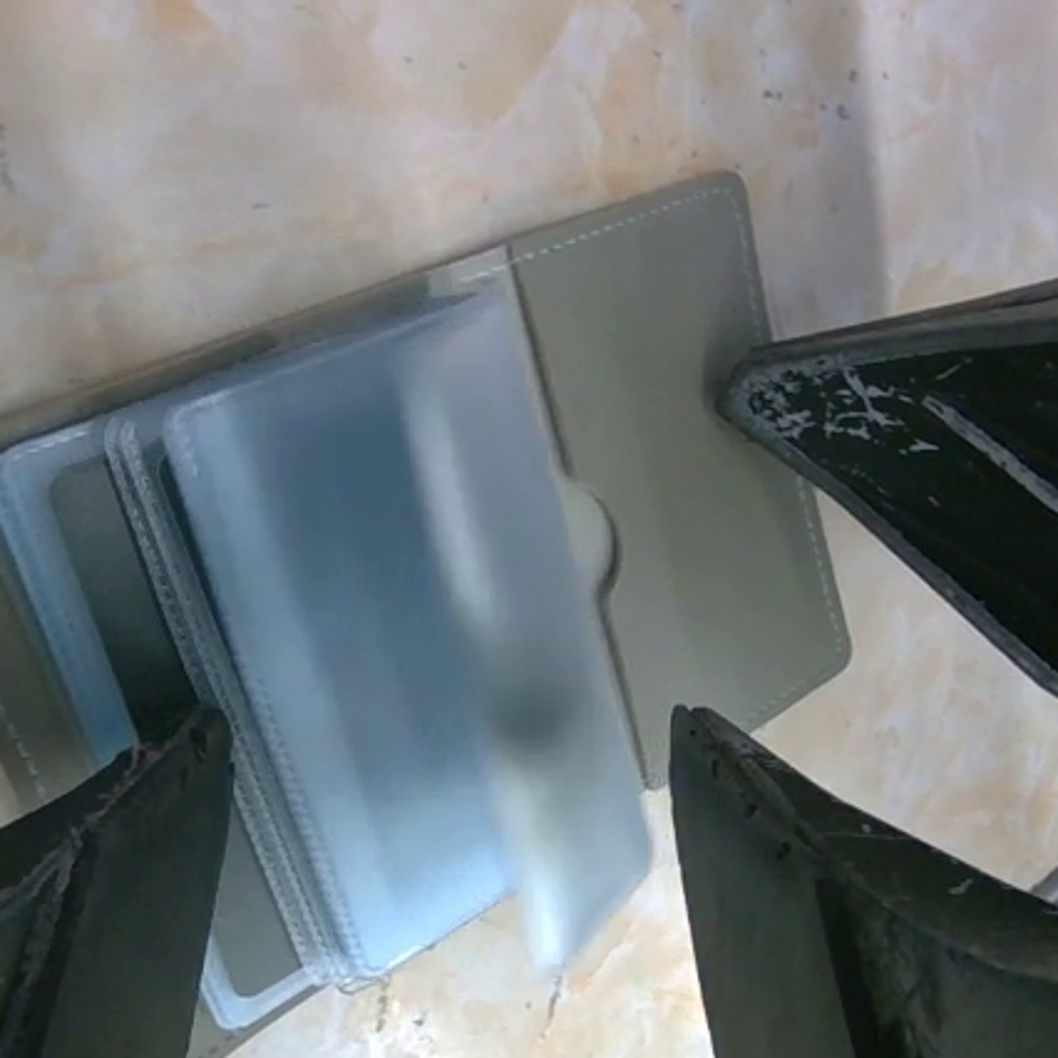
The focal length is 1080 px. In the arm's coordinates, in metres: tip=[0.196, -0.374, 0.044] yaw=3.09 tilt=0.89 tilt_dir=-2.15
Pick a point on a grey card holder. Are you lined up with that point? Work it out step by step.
Grey card holder: pixel (696, 532)
Spot straight below the gripper: (411, 720)
Error right in the image ~ 0.077 m
Error up in the image ~ 0.023 m
Image right, in the arm's axes = (cos(yaw), sin(yaw)) = (cos(3.09), sin(3.09)) = (-0.999, 0.052)
Image up, in the arm's axes = (-sin(yaw), cos(yaw)) = (-0.052, -0.999)
Move = error right * image right + error up * image up = 0.077 * (-0.999, 0.052) + 0.023 * (-0.052, -0.999) = (-0.078, -0.019) m
Goal = tip + move = (0.196, -0.374) + (-0.078, -0.019) = (0.118, -0.393) m
Length of the move = sqrt((-0.078)**2 + (-0.019)**2) = 0.080 m
Lined up (within 0.02 m)? 0.080 >= 0.02, so no
